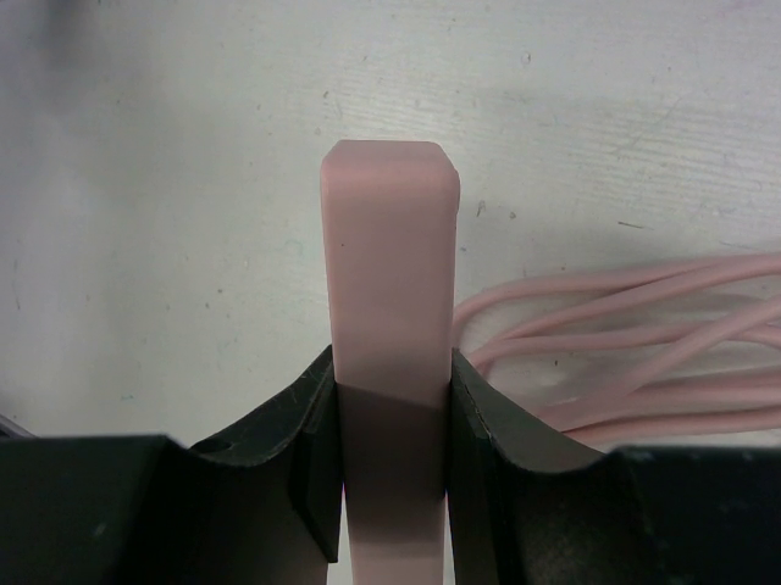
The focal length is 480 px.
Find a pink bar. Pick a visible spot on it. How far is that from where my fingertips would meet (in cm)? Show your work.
Where the fingertips would meet: at (395, 357), depth ≈ 14.9 cm
Pink bar: at (388, 191), depth ≈ 9.4 cm
Forward = object depth - fingertip depth = 9.4 - 14.9 = -5.5 cm
Right of the fingertips ≈ -0.1 cm
Down from the fingertips ≈ -3.9 cm
Straight-line distance = sqrt(forward^2 + right^2 + down^2) = sqrt((-5.5)^2 + (-0.1)^2 + (-3.9)^2) = 6.7 cm
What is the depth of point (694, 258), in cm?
18.5
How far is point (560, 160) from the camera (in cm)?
20.1
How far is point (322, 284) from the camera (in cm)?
26.2
